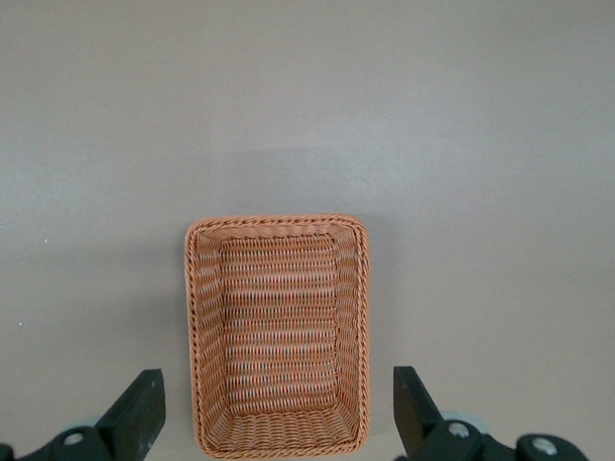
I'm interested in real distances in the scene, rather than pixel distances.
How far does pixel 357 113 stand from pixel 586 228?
1.272 feet

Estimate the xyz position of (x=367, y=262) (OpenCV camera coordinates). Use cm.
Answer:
(8.0, 4.3, 52.1)

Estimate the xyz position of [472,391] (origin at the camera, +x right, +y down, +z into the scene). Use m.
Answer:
(0.257, 0.252, 0.605)

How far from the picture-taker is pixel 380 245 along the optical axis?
58.2 cm

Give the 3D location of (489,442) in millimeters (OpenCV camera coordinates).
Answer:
(49, 57, 103)

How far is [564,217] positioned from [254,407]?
1.809ft

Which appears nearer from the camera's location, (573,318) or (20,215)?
(20,215)

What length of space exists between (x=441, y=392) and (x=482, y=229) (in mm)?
261

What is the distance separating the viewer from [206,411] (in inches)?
21.51

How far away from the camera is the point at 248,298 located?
581mm

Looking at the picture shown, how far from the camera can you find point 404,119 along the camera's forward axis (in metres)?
0.566

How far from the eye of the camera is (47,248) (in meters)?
0.566

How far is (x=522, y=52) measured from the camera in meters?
0.562

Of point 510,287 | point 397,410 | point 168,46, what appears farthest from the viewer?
point 510,287

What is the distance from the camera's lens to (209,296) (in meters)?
0.557

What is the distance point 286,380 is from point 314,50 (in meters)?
0.489

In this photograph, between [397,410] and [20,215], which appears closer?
[397,410]

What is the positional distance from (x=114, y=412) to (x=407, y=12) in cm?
60.4

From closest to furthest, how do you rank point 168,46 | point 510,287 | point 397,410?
point 397,410
point 168,46
point 510,287

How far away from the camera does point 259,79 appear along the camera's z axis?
0.556 metres

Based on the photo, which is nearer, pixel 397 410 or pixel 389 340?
pixel 397 410

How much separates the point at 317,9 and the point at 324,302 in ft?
1.382

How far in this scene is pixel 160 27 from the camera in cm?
54.6
